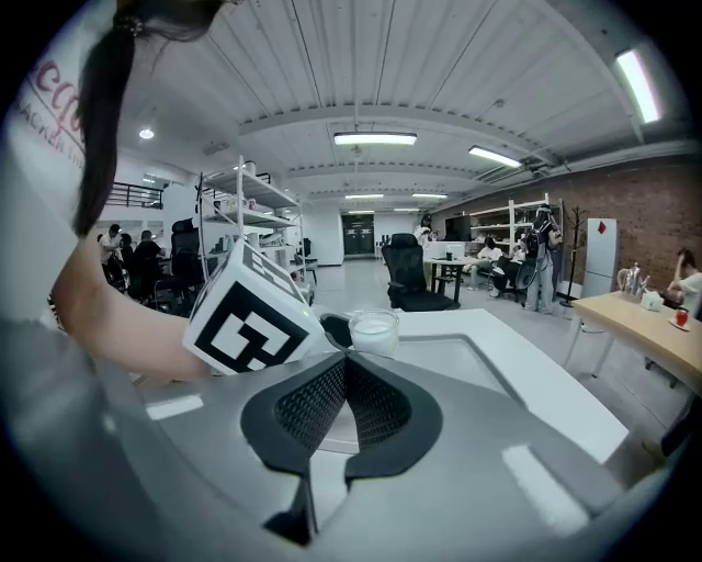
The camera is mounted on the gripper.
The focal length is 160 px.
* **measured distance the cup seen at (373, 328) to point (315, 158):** 3.8 m
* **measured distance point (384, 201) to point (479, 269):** 3.1 m
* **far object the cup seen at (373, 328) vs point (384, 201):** Point (384, 201)
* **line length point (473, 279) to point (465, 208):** 3.1 m
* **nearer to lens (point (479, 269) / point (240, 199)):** Point (240, 199)
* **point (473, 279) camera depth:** 2.9 m
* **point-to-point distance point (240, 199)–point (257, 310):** 1.7 m
